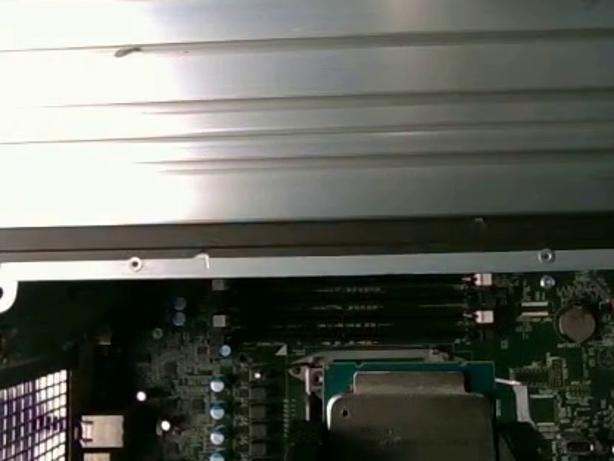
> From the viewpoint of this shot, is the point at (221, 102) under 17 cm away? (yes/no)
No.
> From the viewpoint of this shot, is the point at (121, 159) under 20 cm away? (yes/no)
No.
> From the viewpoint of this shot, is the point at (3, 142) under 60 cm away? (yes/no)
Yes.
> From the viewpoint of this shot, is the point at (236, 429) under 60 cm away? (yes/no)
Yes.
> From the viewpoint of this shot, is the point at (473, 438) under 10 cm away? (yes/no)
No.
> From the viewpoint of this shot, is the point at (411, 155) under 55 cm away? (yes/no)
Yes.
